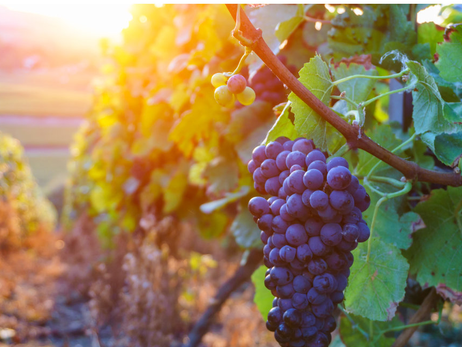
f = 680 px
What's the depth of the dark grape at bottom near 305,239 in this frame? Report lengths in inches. It's 18.0 in away.
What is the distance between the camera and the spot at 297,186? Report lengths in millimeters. It's 442 mm away.
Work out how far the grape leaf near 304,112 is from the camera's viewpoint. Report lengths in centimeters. Somewhere near 46.3 cm.
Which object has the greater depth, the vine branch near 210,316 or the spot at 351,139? My answer is the vine branch near 210,316.
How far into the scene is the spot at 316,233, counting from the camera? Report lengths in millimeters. I'd estimate 455 mm.
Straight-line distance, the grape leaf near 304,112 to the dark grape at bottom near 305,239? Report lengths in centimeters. 8.6 cm or so.
